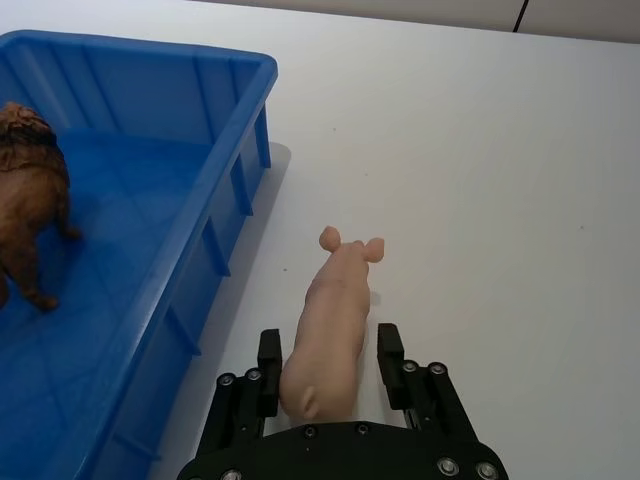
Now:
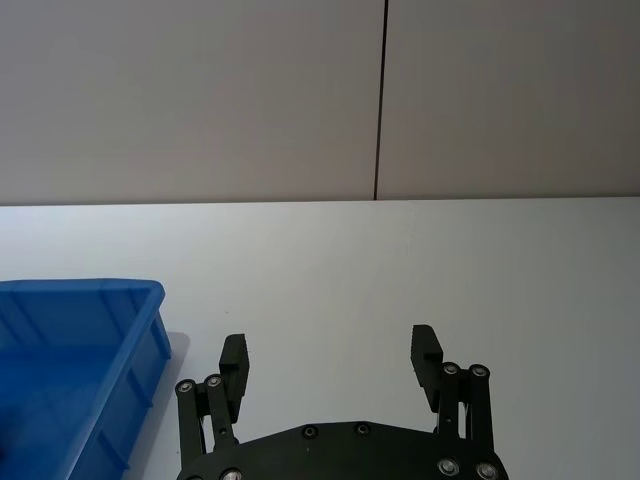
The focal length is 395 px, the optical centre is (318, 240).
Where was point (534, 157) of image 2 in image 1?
out of view
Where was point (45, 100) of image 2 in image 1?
out of view
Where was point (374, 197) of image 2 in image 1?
[515, 29]
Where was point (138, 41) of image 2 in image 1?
out of view
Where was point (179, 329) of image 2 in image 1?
[280, 140]
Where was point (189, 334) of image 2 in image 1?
[290, 148]
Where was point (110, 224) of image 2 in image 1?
[185, 19]
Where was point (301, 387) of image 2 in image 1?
[436, 225]
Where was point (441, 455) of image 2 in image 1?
on the gripper
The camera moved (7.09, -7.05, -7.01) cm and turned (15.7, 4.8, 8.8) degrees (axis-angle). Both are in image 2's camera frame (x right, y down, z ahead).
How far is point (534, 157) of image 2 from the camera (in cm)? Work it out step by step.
Same point in image 1: out of view, so can't triangulate
Depth ≈ 52.1 cm
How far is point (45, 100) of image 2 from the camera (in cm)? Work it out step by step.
Same point in image 1: out of view, so can't triangulate
Depth ≈ 49.8 cm
